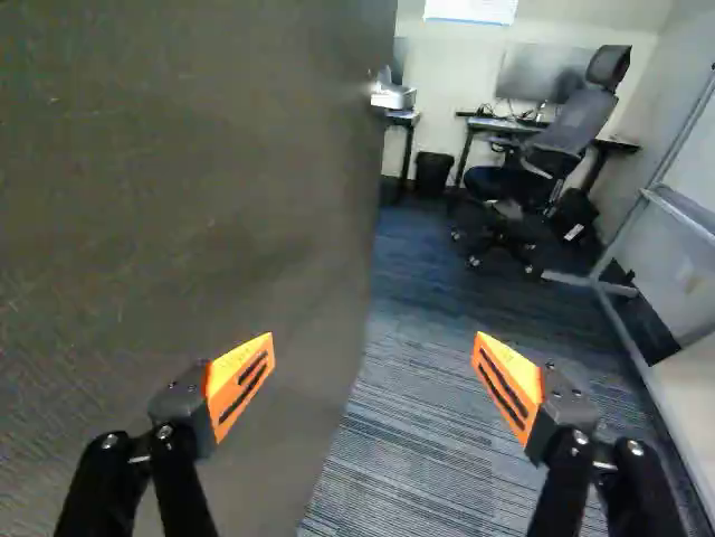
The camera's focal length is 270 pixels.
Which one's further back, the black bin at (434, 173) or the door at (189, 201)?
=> The black bin.
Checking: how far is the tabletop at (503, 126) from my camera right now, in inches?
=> 81.3in.
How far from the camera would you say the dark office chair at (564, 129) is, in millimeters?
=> 1571mm.
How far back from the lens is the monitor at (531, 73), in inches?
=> 83.2in.
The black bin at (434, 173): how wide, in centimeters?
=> 31.2cm.
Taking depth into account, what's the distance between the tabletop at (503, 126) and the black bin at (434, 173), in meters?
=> 0.722m.
